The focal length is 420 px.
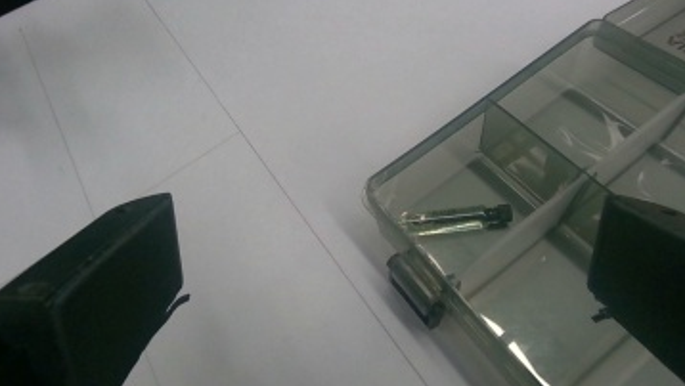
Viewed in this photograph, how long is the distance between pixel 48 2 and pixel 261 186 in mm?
280

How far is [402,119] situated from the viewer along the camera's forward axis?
0.727 feet

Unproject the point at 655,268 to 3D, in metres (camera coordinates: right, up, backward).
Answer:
(0.057, -0.014, -0.075)

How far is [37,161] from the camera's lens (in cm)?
25.5

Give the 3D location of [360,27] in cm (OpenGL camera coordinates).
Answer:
(1.1, 10.4, -26.0)

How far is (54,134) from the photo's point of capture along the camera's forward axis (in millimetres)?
264

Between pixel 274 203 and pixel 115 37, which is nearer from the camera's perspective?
pixel 274 203

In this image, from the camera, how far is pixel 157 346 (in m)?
0.186

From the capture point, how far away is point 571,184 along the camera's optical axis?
0.143 m

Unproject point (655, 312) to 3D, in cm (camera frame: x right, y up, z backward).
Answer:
(5.7, -2.2, -7.5)

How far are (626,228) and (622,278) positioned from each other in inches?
0.40

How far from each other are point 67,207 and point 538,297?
24.6 cm

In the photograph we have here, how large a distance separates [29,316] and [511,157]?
0.176 metres

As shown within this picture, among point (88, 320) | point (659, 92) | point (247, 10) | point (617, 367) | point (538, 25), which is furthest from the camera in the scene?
point (247, 10)

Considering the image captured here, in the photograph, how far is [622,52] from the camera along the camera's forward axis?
0.180m

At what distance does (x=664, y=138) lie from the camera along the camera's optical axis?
0.607 feet

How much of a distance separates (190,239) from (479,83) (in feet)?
0.567

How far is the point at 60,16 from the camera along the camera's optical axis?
1.075 feet

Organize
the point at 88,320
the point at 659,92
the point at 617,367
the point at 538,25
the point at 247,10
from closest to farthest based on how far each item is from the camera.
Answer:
the point at 88,320, the point at 617,367, the point at 659,92, the point at 538,25, the point at 247,10

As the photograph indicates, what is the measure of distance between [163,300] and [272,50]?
215mm

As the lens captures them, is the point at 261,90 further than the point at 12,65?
No

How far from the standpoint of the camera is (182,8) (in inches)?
11.96

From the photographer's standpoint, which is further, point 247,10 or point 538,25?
point 247,10
